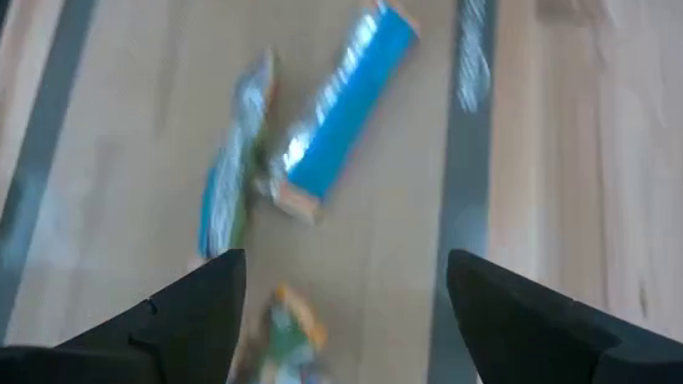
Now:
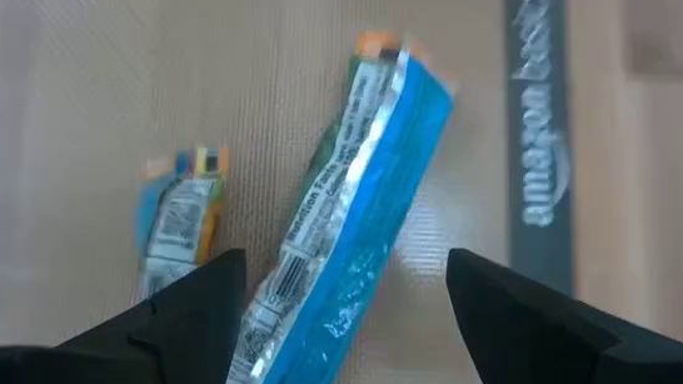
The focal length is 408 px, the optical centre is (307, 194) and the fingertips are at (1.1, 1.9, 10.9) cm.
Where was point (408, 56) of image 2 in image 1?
[387, 8]
